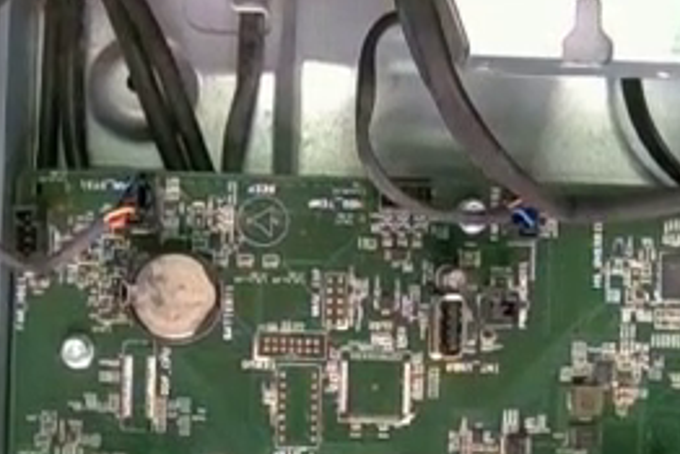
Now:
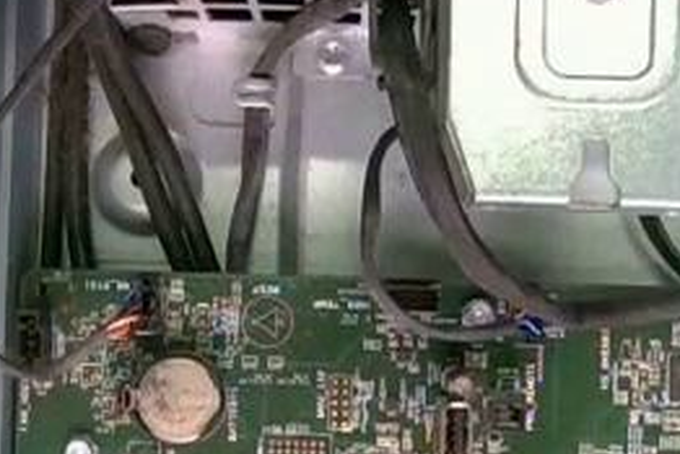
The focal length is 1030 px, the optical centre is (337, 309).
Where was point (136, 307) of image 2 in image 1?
[132, 199]
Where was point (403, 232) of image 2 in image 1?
[398, 135]
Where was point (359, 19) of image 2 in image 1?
out of view
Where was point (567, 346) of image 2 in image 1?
[559, 245]
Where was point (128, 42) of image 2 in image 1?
out of view
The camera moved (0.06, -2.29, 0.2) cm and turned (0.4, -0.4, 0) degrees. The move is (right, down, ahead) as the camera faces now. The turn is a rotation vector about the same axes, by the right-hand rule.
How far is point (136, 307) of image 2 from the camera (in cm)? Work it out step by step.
In image 1: (132, 199)
Lens distortion: small
With the camera's turn undone = (132, 199) rotated by (-0.4, 0.4, 0) degrees = (140, 206)
Disparity in y = 206 - 307 = -101 px
Pixels from centre = 206 - 309 = -103 px
Depth = (focal length · move down - pixels from centre · move ahead) / disparity = (1030 · (-2.29) - (-103) · 0.2) / (-101) = (-2358.7 - (-20.6)) / (-101) = -2338.1 / (-101) = 23.1 cm
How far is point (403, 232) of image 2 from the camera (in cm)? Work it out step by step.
In image 1: (398, 135)
Lens distortion: small
With the camera's turn undone = (398, 135) rotated by (-0.4, 0.4, 0) degrees = (405, 142)
Disparity in y = 142 - 232 = -90 px
Pixels from centre = 142 - 309 = -167 px
Depth = (focal length · move down - pixels from centre · move ahead) / disparity = (1030 · (-2.29) - (-167) · 0.2) / (-90) = (-2358.7 - (-33.4)) / (-90) = -2325.3 / (-90) = 25.8 cm
